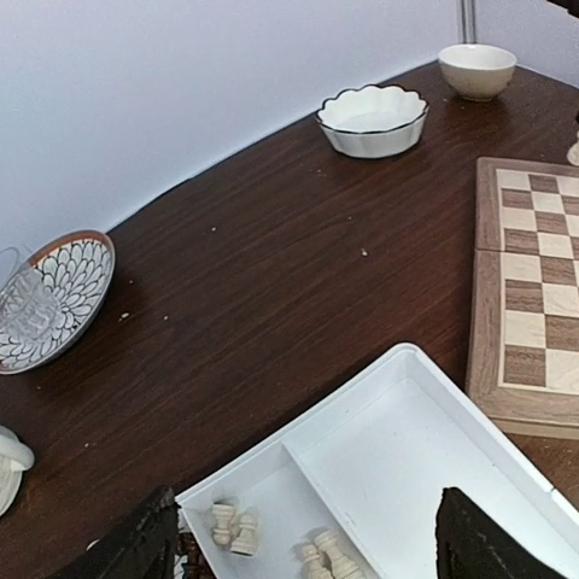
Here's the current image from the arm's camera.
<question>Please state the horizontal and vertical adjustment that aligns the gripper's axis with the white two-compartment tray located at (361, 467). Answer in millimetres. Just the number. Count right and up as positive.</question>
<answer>[35, -117]</answer>
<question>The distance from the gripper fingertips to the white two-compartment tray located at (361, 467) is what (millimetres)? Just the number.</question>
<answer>172</answer>
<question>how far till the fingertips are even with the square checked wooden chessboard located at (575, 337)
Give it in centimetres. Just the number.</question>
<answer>15.2</answer>
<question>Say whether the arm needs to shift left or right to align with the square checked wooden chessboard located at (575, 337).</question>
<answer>right</answer>
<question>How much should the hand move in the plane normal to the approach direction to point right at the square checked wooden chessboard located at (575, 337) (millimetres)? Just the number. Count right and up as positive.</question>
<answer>[192, -37]</answer>
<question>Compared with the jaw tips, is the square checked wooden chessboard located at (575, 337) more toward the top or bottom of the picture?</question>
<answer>top</answer>
